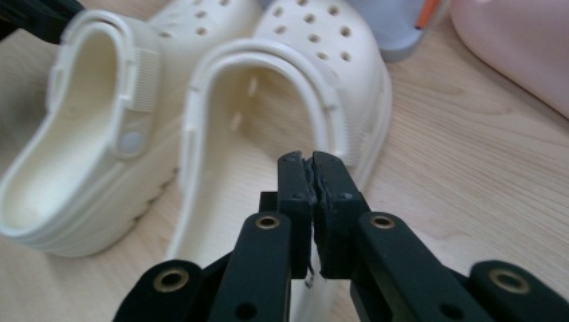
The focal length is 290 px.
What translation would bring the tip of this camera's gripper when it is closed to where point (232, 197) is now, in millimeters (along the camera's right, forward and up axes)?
(-45, 94, -20)

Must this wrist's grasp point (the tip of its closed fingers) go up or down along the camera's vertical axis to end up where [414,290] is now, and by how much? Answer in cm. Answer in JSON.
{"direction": "down", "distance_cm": 1.6}

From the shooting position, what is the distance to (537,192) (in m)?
0.173

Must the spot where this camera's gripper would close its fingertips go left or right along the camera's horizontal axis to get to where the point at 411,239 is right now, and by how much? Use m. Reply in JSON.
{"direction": "right", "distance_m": 0.020}

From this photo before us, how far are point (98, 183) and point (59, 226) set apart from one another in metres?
0.034

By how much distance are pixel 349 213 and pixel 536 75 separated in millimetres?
203

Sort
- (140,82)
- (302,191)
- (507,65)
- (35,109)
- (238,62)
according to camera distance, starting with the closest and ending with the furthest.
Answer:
(302,191) < (238,62) < (140,82) < (507,65) < (35,109)

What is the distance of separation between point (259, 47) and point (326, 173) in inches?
2.88

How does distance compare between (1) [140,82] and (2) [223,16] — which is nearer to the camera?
(1) [140,82]

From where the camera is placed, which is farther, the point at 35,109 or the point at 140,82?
the point at 35,109

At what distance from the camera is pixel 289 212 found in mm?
78

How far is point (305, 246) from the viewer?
79 millimetres

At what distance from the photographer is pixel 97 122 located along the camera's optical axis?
241mm

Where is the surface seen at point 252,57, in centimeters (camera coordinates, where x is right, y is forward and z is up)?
(-1.4, 13.5, 4.8)

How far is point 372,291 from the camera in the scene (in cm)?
6.9

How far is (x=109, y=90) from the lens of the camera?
244mm

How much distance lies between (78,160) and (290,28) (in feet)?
0.624

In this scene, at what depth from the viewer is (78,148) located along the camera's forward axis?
0.756 ft

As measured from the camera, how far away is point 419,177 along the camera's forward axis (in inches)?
7.59

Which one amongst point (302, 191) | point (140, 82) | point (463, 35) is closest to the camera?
point (302, 191)

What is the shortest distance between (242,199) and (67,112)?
0.151 m

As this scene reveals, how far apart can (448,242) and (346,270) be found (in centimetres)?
12.3

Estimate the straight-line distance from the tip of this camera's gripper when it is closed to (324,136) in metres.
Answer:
0.018

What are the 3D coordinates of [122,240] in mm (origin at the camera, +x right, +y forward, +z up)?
(-122, 220, -61)

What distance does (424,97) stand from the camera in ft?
0.727

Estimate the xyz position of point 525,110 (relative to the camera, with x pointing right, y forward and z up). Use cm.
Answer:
(16.6, 19.9, 3.4)

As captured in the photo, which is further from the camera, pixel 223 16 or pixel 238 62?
pixel 223 16
